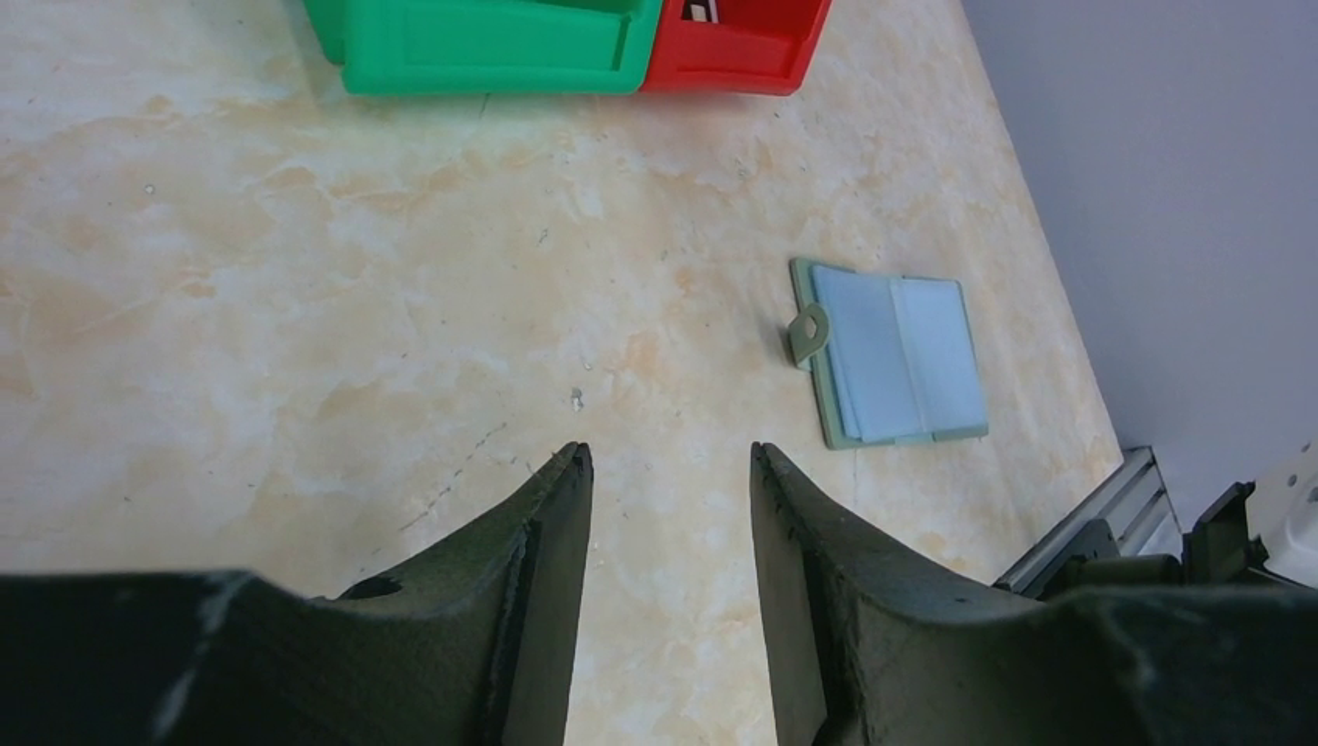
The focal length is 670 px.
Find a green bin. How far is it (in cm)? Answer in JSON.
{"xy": [414, 47], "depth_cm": 19.9}
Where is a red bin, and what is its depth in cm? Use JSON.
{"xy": [743, 53], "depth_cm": 31.5}
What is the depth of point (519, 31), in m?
0.223
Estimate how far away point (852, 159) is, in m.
0.437
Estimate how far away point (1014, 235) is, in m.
0.601
